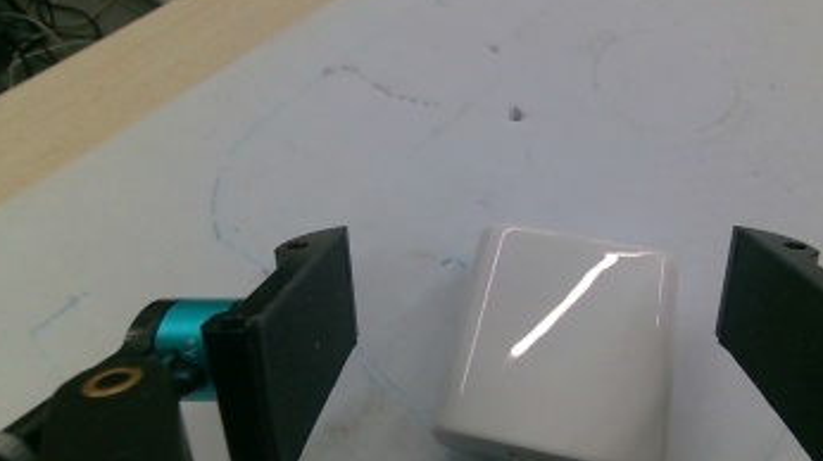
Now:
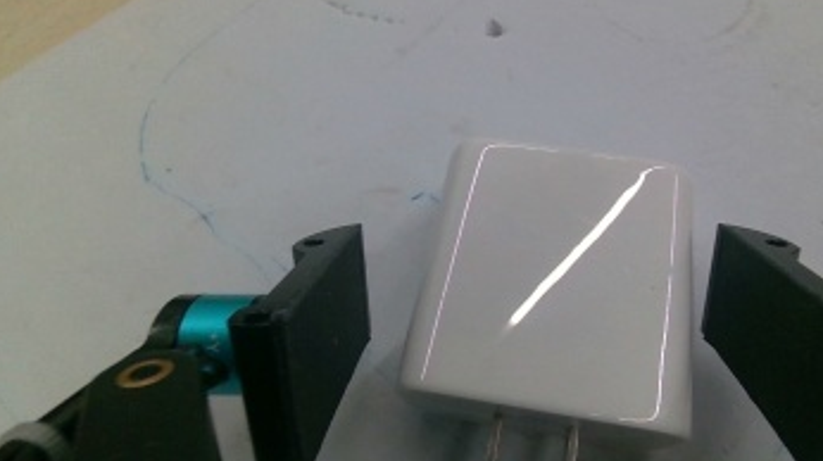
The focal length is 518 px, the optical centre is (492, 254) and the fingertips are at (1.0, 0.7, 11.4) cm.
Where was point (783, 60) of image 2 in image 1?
[764, 151]
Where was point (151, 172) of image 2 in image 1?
[221, 231]
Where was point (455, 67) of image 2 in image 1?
[482, 147]
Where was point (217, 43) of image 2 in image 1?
[279, 119]
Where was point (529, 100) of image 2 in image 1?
[544, 179]
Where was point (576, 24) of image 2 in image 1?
[587, 113]
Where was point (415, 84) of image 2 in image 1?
[446, 161]
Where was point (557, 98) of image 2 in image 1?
[568, 178]
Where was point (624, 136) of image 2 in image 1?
[623, 215]
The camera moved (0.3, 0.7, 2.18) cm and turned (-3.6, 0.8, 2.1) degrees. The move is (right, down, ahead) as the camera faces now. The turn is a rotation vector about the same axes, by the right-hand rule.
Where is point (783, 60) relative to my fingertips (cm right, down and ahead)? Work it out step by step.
In image 1: (764, 151)
Lens distortion: small
With the camera's turn undone = (764, 151) rotated by (3.6, -0.8, -2.1) degrees = (754, 108)
Disparity in y = 108 - 60 = 48 px
Pixels from centre = 108 - 254 = -146 px
Depth = (focal length × move down - pixels from centre × move ahead) / disparity = (518 × 0.7 - (-146) × 2.18) / 48 = (362.6 - (-318.28)) / 48 = 680.88 / 48 = 14.2 cm
Right of the camera = (x - centre x) × depth / focal length = (783 - 492) × 14.2 / 518 = 8.0 cm
Down from the camera = (y - centre y) × depth / focal length = (60 - 254) × 14.2 / 518 = -5.3 cm
From the fingertips = (right, down, depth) - fingertips = (8.0, -5.3, 14.2) - (1.0, 0.7, 11.4) = (7.0, -6.0, 2.8) cm
Between the fingers? no
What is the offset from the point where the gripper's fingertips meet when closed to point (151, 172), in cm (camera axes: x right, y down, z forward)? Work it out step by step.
In image 1: (221, 231)
Lens distortion: small
With the camera's turn undone = (221, 231) rotated by (3.6, -0.8, -2.1) degrees = (209, 208)
Disparity in x = 209 - 151 = 58 px
Pixels from centre = 209 - 492 = -283 px
Depth = (focal length × move right - pixels from centre × move ahead) / disparity = (518 × 0.3 - (-283) × 2.18) / 58 = (155.4 - (-616.94)) / 58 = 772.34 / 58 = 13.3 cm
Right of the camera = (x - centre x) × depth / focal length = (151 - 492) × 13.3 / 518 = -8.8 cm
Down from the camera = (y - centre y) × depth / focal length = (172 - 254) × 13.3 / 518 = -2.1 cm
From the fingertips = (right, down, depth) - fingertips = (-8.8, -2.1, 13.3) - (1.0, 0.7, 11.4) = (-9.8, -2.8, 1.9) cm
Between the fingers? no
